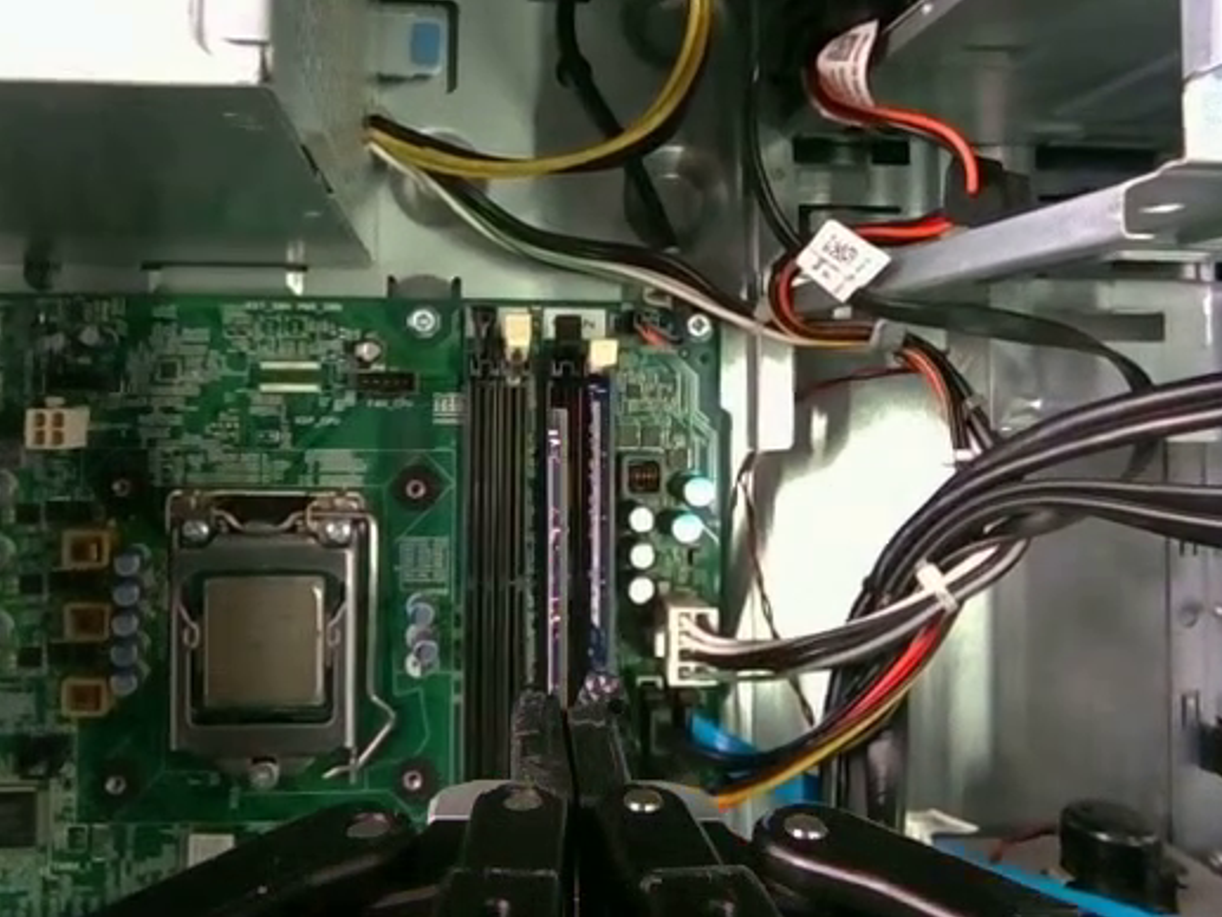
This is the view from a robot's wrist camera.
(1) To set a sponge in the opposite half of the image from the part of the green motherboard near [41, 402], should the robot put it in the right or left half?
Solution: Right.
(2) If the CPU socket were pushed sideways toward the image's middle, would it go right or left?
Solution: Right.
(3) The green motherboard near [41, 402] sits toward which compass direction, west or east, if this photo was taken with the camera level and looking north?
Solution: West.
